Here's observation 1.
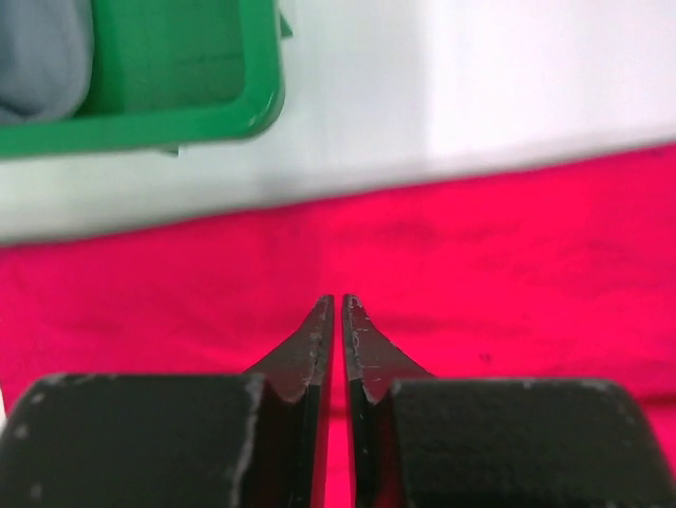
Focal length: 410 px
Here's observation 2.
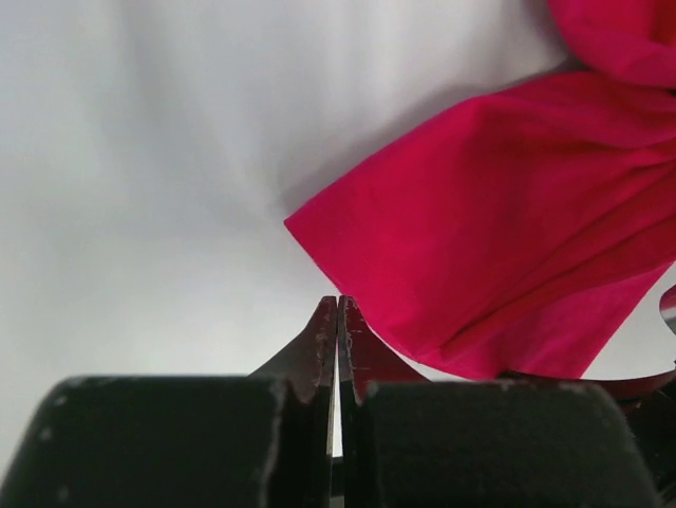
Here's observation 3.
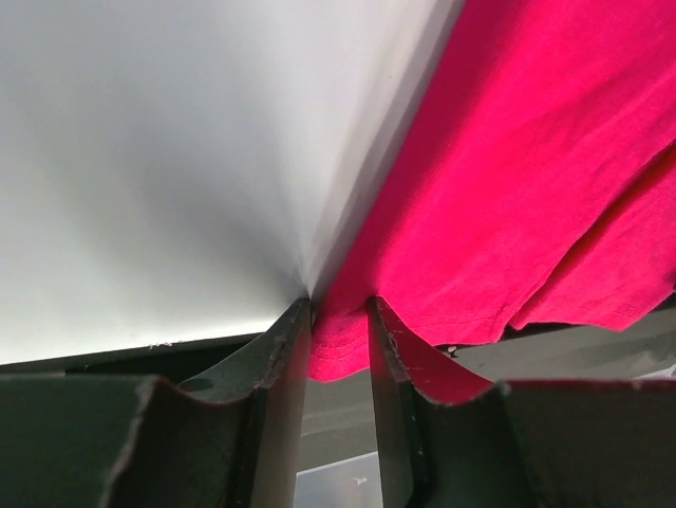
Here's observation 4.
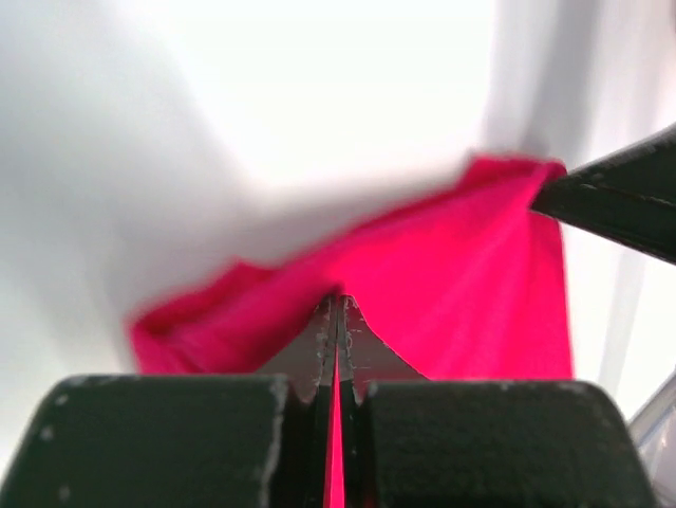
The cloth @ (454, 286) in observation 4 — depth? 208 mm
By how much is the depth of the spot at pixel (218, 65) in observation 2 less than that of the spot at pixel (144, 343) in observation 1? 66 mm
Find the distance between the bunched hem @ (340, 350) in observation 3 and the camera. 159 mm
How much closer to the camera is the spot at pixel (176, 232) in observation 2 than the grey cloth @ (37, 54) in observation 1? 26 mm
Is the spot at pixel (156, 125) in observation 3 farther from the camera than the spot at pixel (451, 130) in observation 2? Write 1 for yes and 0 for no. 0
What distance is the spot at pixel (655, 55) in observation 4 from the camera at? 289 mm
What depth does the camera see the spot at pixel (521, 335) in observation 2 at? 230 mm
